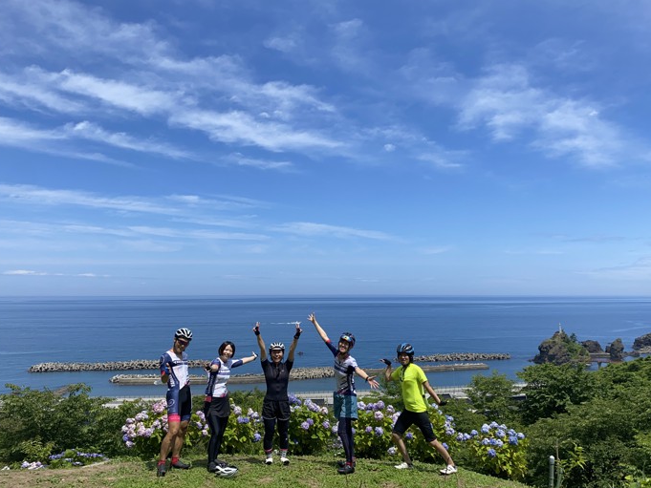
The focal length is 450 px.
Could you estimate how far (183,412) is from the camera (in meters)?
6.26

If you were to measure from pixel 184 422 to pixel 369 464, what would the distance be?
9.23ft

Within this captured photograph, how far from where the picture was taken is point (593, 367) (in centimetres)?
8004

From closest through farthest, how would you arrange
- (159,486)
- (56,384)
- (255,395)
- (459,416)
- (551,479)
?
(551,479)
(159,486)
(459,416)
(255,395)
(56,384)

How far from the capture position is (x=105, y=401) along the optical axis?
1652 cm

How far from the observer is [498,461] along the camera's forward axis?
7462 millimetres

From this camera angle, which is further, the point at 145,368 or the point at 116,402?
the point at 145,368

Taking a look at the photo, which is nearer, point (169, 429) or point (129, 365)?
point (169, 429)

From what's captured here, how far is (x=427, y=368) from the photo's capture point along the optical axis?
75303 mm

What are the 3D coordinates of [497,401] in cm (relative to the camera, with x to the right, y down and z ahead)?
(963, 889, 2539)

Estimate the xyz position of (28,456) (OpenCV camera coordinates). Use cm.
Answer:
(-773, 555, 1170)

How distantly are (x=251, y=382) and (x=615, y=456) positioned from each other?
53918 mm

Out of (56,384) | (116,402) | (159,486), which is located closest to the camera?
(159,486)

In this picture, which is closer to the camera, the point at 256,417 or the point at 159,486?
the point at 159,486

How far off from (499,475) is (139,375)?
69673 mm

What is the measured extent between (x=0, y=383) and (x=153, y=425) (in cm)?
6530

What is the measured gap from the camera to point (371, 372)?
68845mm

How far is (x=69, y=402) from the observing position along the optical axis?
1409 centimetres

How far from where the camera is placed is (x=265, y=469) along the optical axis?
6502 mm

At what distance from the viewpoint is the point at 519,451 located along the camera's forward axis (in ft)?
25.3

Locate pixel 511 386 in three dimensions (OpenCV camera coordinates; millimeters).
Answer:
(11339, 8733, 27586)

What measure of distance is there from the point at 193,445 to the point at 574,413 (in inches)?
500

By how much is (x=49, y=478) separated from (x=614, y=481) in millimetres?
11448
